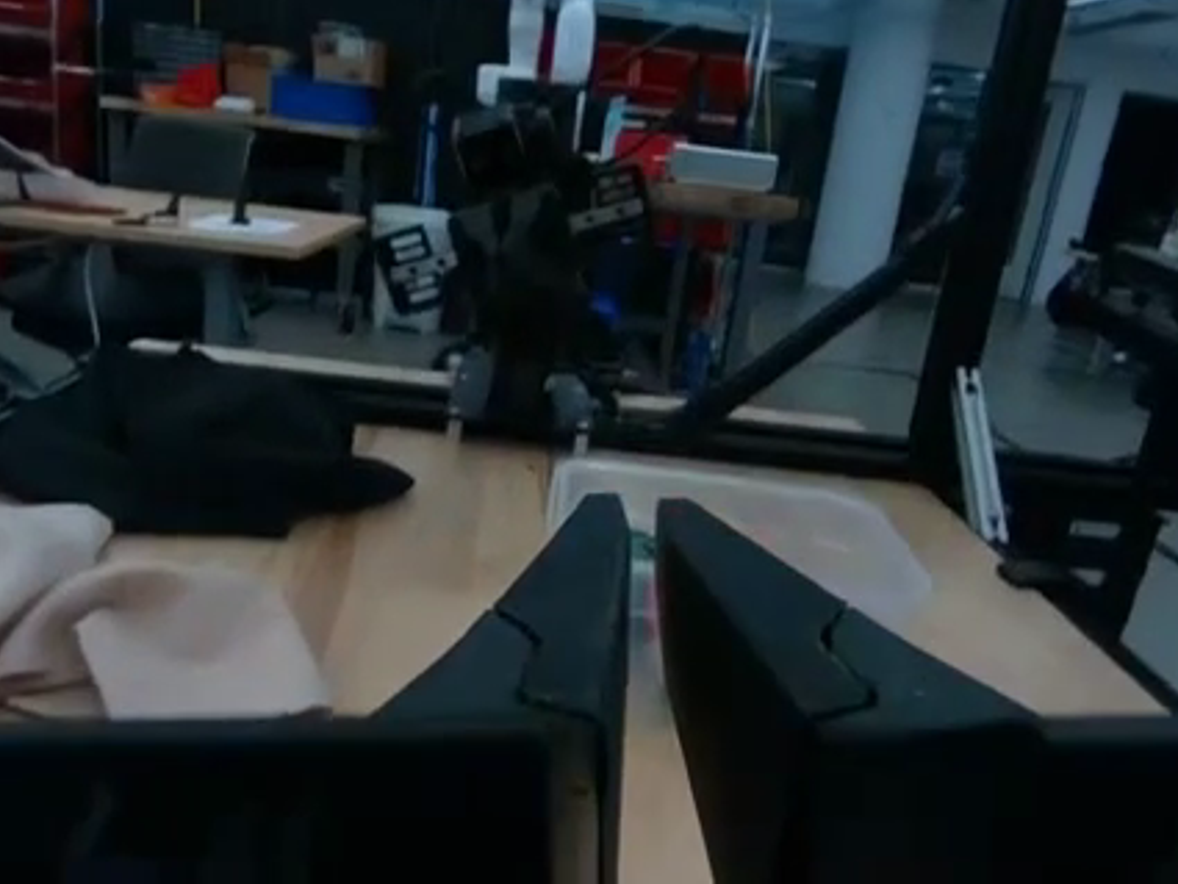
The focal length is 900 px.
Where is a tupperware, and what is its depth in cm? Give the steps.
Location: (780, 522)
Edges: (554, 470), (928, 574)
Apparent size = sqrt((928 - 554)^2 + (574 - 470)^2) = 388 px
True size ≈ 19.5 cm
Depth = focal length * true size / apparent size = 900 * 19.5 / 388 = 45.2 cm
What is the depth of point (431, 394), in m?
0.840
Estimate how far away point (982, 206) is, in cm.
72.2
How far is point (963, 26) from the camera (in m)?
5.028
